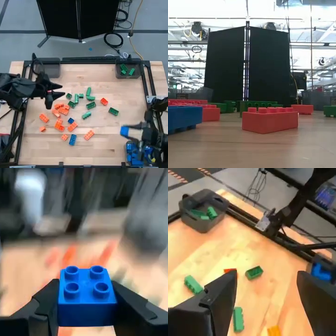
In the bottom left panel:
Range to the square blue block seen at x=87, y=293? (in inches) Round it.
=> About 3 in.
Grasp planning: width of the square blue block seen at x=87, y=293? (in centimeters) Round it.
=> Somewhere near 3 cm.
